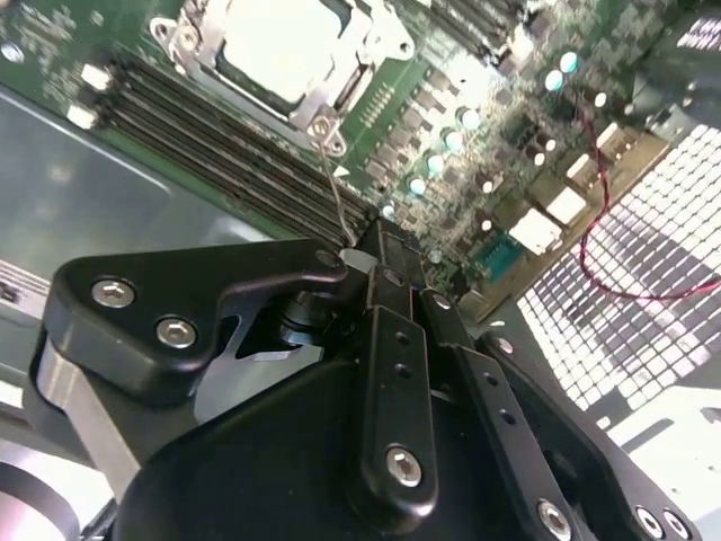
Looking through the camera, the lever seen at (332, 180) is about 236 mm away.
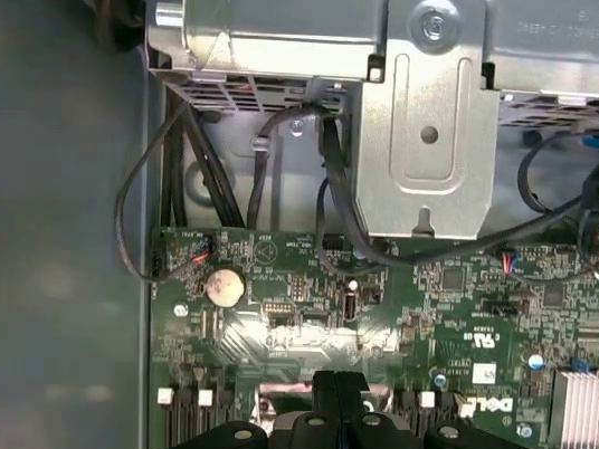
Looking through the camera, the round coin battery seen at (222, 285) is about 235 mm away.
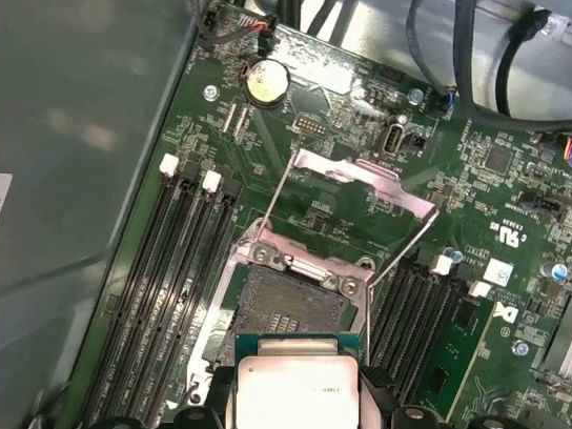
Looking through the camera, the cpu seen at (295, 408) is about 143 mm away.
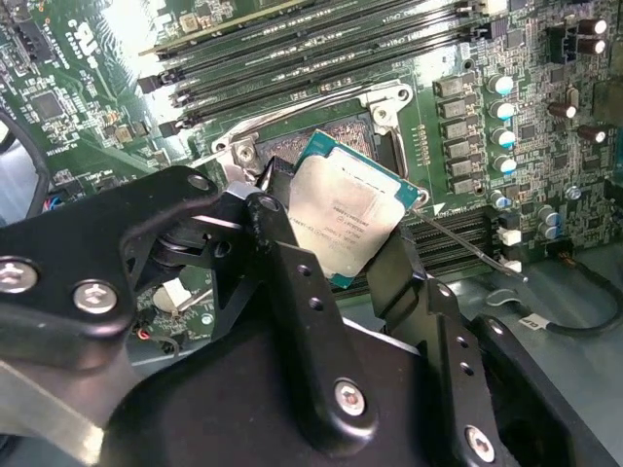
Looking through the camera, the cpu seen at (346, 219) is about 147 mm away.
